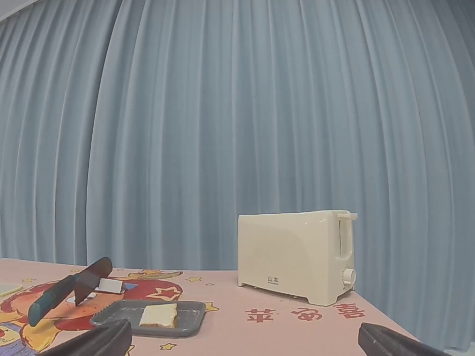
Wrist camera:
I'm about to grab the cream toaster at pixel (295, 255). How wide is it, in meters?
Roughly 0.149 m
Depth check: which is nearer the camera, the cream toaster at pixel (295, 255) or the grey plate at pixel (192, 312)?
The grey plate
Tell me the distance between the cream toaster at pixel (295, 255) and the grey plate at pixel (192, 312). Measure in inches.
Roughly 7.8 in
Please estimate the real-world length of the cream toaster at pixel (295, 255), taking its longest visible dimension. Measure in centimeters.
Roughly 23.6 cm
